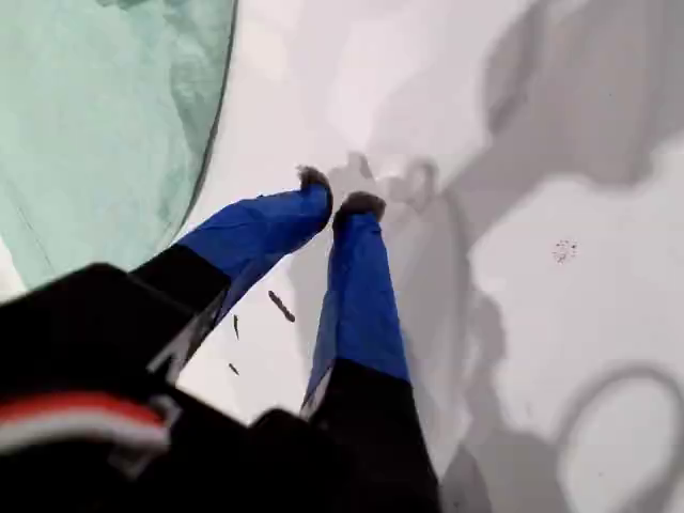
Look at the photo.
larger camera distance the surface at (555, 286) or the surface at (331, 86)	the surface at (331, 86)
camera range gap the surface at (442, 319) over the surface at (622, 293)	29 mm
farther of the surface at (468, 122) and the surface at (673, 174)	the surface at (468, 122)
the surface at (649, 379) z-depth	157 mm
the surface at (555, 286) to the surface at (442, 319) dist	39 mm
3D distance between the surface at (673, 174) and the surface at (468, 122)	62 mm
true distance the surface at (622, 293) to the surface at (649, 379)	27 mm
